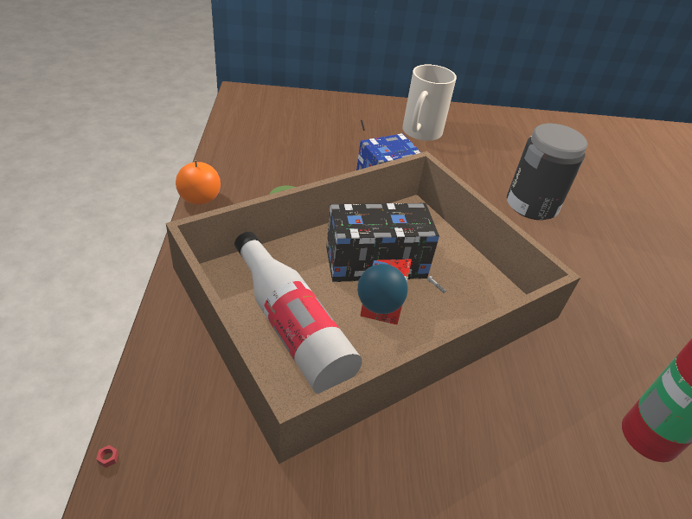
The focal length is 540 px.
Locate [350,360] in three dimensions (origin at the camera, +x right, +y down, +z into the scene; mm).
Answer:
(5, 104, 555)

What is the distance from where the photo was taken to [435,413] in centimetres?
57.6

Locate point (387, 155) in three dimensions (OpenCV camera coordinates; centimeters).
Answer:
(6.4, -15.9, 82.3)

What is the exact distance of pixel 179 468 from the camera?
0.506 meters

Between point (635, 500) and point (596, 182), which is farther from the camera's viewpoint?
point (596, 182)

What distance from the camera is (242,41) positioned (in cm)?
102.4

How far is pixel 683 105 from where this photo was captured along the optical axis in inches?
44.03

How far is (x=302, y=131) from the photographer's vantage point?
3.179 feet

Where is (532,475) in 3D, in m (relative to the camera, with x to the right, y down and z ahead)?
(0.185, 0.215, 0.535)

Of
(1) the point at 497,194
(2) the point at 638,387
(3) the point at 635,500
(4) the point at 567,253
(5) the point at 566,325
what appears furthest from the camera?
(1) the point at 497,194

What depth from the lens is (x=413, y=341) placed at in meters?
0.640

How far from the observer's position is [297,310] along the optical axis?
580 millimetres

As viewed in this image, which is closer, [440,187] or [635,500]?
[635,500]

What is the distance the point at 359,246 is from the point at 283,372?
0.582 feet

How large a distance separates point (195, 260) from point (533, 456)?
414 mm

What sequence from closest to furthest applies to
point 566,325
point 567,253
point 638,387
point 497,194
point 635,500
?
point 635,500 → point 638,387 → point 566,325 → point 567,253 → point 497,194

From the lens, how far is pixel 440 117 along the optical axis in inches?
37.82

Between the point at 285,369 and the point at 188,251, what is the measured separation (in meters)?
0.173

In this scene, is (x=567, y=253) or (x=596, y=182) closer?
(x=567, y=253)

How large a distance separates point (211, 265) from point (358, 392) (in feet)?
0.946

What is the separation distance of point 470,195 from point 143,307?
0.453m

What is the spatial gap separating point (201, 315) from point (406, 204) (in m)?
0.293

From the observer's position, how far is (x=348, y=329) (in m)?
0.643
